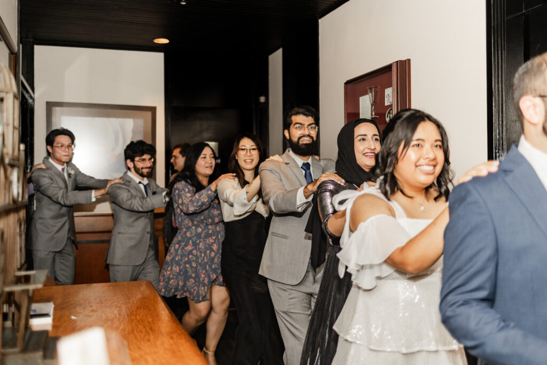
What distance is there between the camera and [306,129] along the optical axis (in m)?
3.08

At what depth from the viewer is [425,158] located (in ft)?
5.23

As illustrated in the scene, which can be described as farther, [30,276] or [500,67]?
[500,67]

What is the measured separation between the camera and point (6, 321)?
143cm

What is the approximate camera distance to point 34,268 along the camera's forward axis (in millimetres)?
4355

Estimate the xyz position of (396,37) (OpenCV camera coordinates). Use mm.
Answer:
(882, -1040, 3539)

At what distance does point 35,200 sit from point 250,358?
2.54 metres

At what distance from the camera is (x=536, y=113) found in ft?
3.44

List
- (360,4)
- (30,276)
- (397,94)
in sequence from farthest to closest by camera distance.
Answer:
(360,4)
(397,94)
(30,276)

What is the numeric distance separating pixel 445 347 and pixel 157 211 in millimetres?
4548

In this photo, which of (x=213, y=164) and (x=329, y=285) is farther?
(x=213, y=164)

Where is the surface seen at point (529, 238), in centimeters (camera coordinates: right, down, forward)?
(52, 11, 101)

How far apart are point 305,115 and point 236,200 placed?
0.74 metres

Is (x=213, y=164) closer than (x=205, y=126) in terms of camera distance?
Yes

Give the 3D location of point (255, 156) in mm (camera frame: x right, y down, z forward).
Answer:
(-133, -191, 3678)

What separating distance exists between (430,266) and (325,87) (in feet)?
11.5

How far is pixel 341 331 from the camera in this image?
5.57 ft

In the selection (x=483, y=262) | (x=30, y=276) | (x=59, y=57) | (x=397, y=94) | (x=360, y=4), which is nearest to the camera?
(x=483, y=262)

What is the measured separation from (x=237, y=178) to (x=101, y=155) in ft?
9.35

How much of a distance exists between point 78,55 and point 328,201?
4719 mm

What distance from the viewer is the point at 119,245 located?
4.25 m

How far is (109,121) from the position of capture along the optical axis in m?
5.91

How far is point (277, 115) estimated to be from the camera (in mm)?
5941
